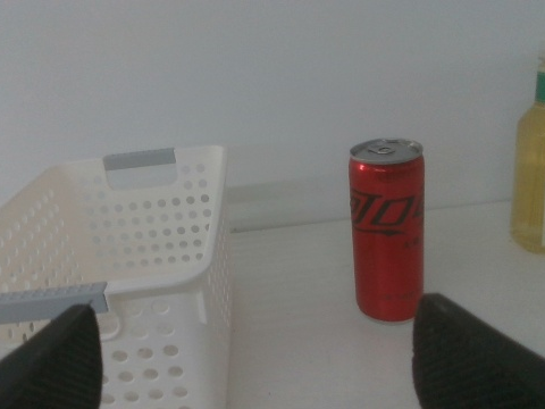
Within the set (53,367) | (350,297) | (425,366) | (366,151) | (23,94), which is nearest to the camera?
(53,367)

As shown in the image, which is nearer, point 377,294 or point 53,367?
point 53,367

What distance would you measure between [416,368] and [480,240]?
477 mm

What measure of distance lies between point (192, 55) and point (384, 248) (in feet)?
0.98

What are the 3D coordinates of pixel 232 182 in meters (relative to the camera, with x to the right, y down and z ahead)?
(-0.048, -0.027, 0.615)

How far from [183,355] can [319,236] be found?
0.34 meters

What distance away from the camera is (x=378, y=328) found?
0.44 metres

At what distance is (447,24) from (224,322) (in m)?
0.40

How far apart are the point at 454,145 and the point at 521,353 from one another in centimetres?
56.9

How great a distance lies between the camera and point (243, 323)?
18.17 inches

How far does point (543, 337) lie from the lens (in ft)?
1.33

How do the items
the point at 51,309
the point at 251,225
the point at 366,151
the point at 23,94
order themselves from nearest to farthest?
the point at 51,309 → the point at 366,151 → the point at 23,94 → the point at 251,225

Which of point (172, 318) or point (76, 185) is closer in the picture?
point (172, 318)

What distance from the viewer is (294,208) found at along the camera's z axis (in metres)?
0.64

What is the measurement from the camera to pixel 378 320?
1.466 feet

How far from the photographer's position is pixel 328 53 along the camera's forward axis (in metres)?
0.56

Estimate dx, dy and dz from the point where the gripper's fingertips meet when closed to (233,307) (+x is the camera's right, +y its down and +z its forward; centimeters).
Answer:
(-3.4, 6.6, 36.6)

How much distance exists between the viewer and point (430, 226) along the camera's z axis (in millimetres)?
602

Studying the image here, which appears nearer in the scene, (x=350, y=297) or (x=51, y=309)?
(x=51, y=309)

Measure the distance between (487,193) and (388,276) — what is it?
0.30 metres

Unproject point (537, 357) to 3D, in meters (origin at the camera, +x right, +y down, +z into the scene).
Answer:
(0.045, 0.026, 0.090)

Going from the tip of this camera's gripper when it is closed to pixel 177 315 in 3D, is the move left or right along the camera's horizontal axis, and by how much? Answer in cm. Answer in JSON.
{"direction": "left", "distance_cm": 4.8}

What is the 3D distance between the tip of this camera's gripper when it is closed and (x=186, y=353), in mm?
181

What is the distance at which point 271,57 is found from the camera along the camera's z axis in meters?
0.56

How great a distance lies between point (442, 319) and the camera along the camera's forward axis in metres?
0.11

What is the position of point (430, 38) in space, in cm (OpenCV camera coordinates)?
(17.0, -18.0, 57.0)

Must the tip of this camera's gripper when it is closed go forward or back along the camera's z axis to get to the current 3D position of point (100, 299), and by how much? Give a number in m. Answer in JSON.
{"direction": "forward", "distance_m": 0.139}
